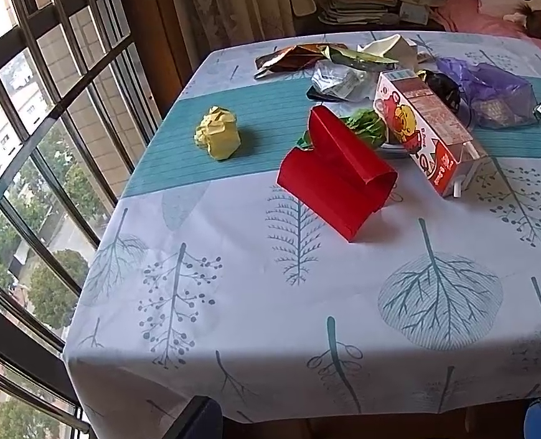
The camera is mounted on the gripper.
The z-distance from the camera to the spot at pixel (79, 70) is seventy-three centimetres.
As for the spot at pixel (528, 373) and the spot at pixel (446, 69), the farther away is the spot at pixel (446, 69).
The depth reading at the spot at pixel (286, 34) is one hundred twenty-five centimetres.
